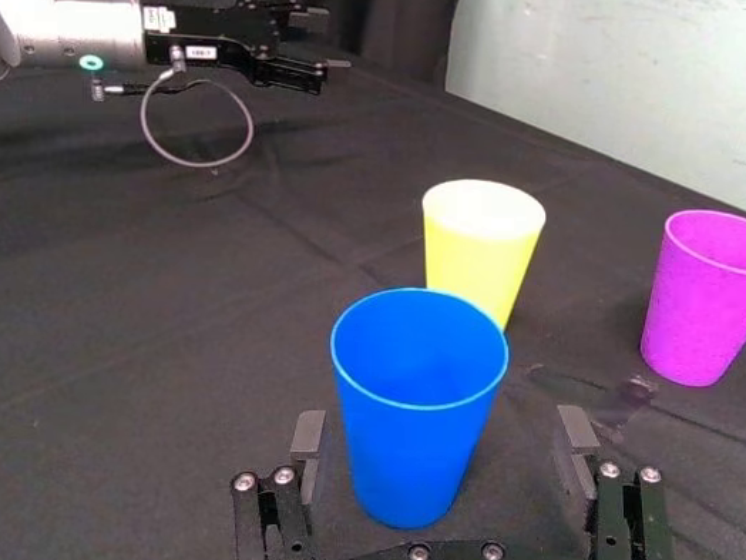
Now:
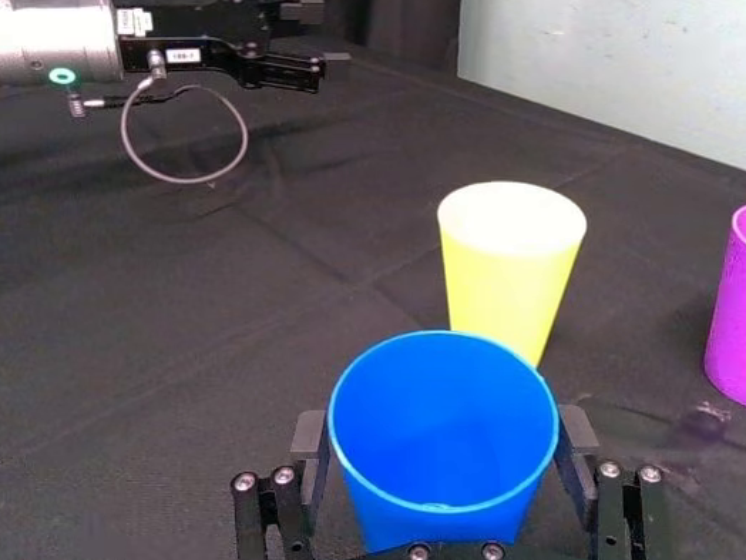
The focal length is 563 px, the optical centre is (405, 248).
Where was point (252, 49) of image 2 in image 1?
[264, 51]
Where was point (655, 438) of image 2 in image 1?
[593, 401]
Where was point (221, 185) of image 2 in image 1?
[224, 174]
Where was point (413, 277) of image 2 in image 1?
[396, 262]
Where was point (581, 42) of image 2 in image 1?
[562, 66]
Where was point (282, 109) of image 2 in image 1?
[280, 108]
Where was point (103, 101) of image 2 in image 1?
[122, 88]
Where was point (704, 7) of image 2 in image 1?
[673, 43]
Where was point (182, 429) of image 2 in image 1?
[191, 373]
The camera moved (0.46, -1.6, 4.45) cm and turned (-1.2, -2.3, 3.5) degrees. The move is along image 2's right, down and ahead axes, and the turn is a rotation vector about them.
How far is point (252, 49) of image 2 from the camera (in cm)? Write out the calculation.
Same point in image 1: (264, 51)
Lens distortion: small
Corrected for the turn = (264, 51) rotated by (1.2, 2.3, -3.5) degrees = (275, 48)
Shift in x = 275 - 252 = 23 px
Pixels from centre = 275 - 405 = -130 px
Depth = (focal length * move right - pixels from centre * move ahead) / shift = (563 * 0.46 - (-130) * 4.45) / 23 = (258.98 - (-578.5)) / 23 = 837.48 / 23 = 36.4 cm
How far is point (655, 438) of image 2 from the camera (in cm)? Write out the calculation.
Same point in image 1: (593, 401)
Lens distortion: small
Corrected for the turn = (593, 401) rotated by (1.2, 2.3, -3.5) degrees = (626, 378)
Shift in y = 378 - 438 = -60 px
Pixels from centre = 378 - 248 = 130 px
Depth = (focal length * move down - pixels from centre * move ahead) / shift = (563 * (-1.6) - 130 * 4.45) / (-60) = (-900.8 - 578.5) / (-60) = -1479.3 / (-60) = 24.7 cm
